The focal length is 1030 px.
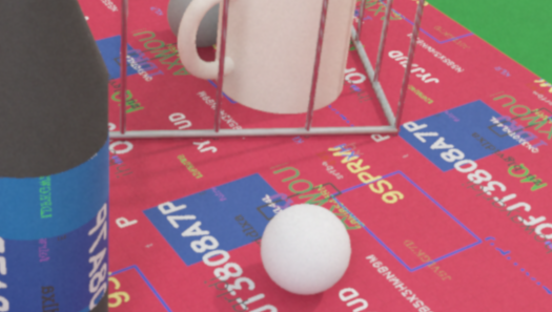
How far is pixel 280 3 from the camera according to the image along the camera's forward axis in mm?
565

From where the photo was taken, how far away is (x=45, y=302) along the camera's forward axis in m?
0.391

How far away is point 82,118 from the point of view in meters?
0.352

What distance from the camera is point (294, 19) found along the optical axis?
571 millimetres

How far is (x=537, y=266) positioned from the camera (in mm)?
520

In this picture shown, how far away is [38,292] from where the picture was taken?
0.387 meters

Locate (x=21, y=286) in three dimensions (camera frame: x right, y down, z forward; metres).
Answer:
(-0.096, 0.049, 0.384)

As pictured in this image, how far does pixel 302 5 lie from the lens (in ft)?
1.857

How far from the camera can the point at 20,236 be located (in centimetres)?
36.9

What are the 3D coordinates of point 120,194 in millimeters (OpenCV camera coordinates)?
(-81, 20, 533)

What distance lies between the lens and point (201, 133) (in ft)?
1.887
